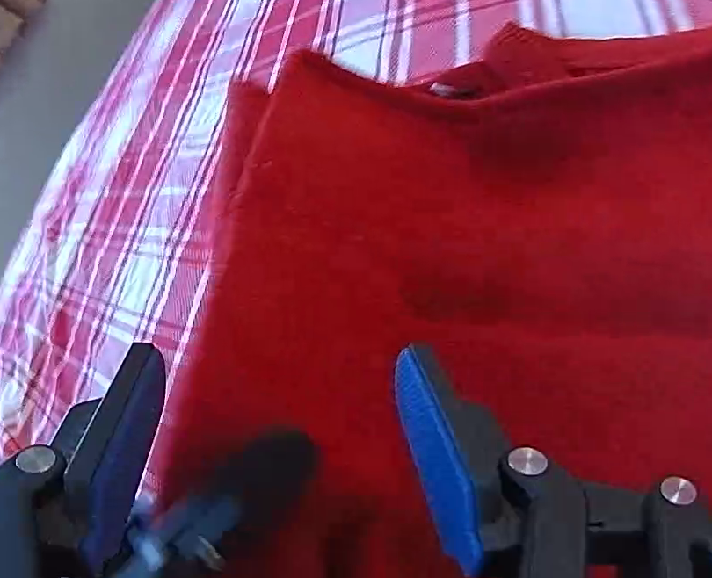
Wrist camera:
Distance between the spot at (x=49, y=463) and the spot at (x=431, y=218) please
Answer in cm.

16.1 centimetres

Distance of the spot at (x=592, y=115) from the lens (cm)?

18.5 centimetres

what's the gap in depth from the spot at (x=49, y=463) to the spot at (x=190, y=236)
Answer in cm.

27.5 centimetres

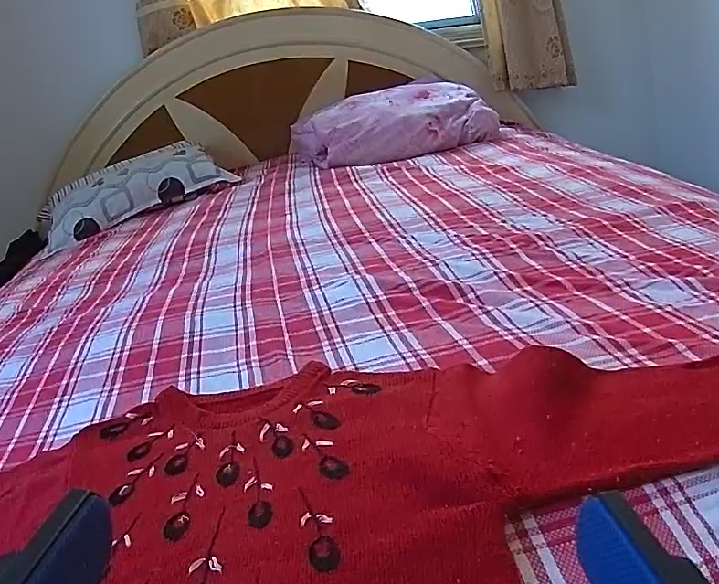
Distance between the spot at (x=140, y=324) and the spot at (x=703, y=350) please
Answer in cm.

70.9 centimetres

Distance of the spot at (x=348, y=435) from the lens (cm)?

44.0 centimetres

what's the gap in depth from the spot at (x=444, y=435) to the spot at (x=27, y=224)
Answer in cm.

148.2 centimetres

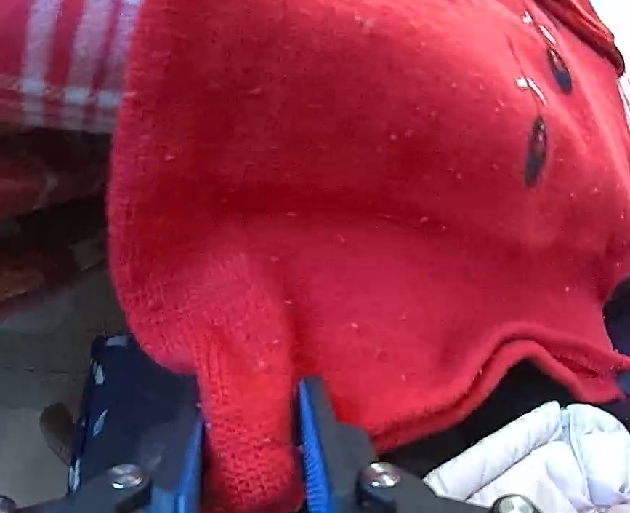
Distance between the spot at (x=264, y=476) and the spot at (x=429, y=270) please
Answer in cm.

10.2 centimetres

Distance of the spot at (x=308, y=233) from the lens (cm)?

14.2 centimetres

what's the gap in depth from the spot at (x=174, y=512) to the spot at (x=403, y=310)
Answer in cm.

8.9 centimetres

